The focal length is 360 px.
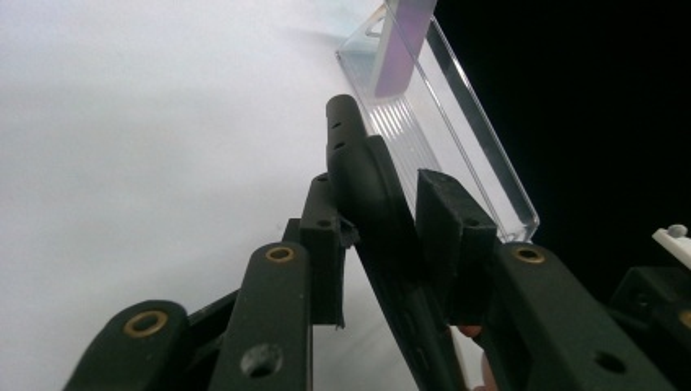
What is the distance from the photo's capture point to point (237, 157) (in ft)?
0.781

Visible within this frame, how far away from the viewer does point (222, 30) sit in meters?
0.271

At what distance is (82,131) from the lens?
181 mm

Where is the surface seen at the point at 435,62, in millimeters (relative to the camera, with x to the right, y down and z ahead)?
(133, -196, 520)

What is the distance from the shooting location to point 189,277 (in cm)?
19.0

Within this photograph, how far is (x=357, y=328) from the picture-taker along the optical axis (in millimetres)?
253

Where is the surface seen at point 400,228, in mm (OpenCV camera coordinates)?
(14, 9, 93)

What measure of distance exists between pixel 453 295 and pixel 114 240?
16.5 cm

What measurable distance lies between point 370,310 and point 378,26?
0.861 feet

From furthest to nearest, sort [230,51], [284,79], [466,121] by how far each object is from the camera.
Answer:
[466,121], [284,79], [230,51]

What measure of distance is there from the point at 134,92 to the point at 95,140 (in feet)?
0.133

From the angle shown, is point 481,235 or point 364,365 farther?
point 364,365

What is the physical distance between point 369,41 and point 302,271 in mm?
344

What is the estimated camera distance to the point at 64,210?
16.4 centimetres

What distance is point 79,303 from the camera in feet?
0.508

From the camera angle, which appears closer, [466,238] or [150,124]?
[466,238]

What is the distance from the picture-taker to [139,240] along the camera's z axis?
18.0cm

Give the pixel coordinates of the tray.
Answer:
(455, 139)
